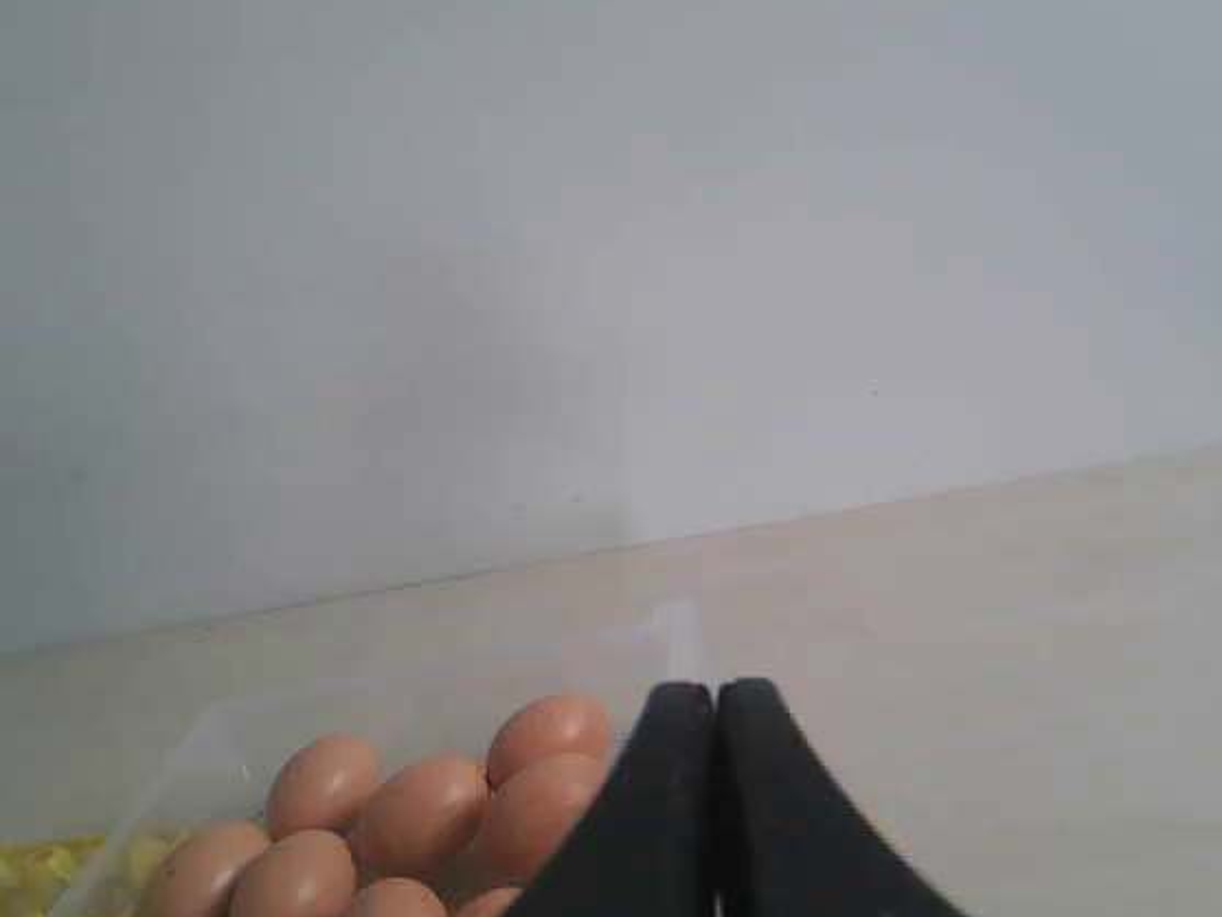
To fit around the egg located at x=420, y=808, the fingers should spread 4 cm.
